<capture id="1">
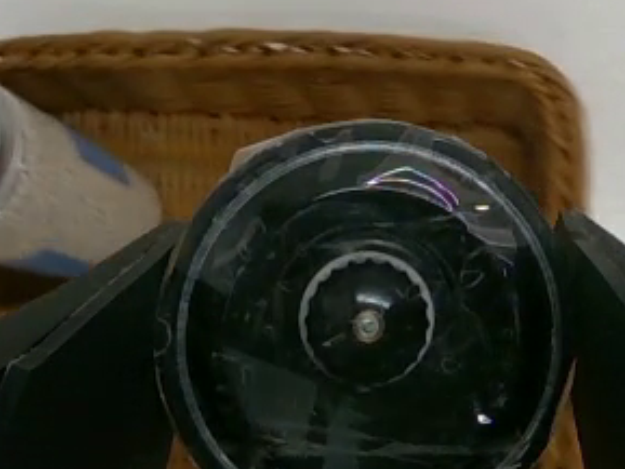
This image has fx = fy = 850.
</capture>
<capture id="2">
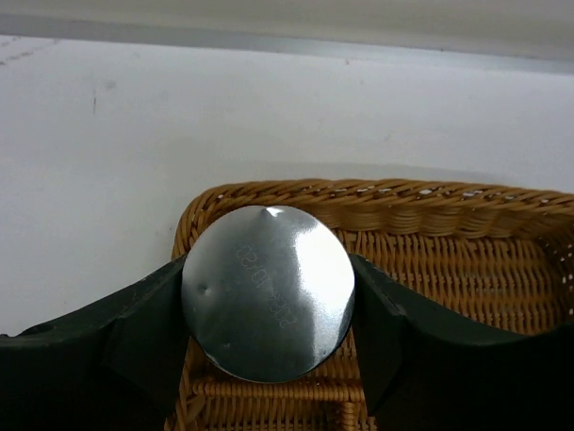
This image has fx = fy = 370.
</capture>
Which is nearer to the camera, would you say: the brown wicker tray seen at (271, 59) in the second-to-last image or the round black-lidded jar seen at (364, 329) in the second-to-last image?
round black-lidded jar
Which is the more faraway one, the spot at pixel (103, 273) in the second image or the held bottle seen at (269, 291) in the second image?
spot at pixel (103, 273) in the second image
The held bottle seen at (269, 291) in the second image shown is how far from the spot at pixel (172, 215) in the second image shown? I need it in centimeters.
19.3
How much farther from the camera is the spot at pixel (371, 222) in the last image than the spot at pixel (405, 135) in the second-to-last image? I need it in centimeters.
14.1
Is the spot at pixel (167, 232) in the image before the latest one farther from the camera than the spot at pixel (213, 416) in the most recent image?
No
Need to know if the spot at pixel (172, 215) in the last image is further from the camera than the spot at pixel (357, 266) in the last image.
Yes
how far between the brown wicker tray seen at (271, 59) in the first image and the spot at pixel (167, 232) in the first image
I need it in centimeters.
24.0
